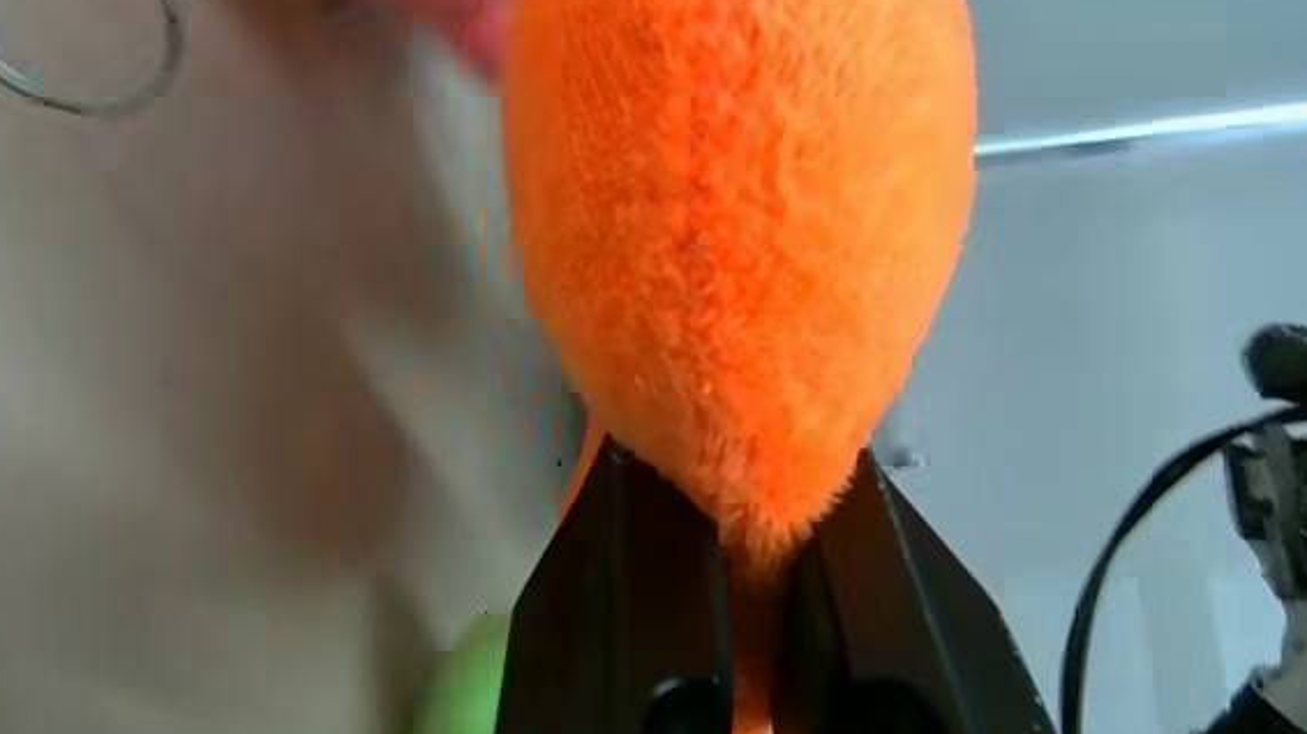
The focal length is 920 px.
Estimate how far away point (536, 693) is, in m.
0.060
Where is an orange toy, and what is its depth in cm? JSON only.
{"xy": [740, 195], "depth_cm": 6.0}
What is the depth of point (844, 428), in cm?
6.6
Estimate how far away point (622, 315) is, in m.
0.063
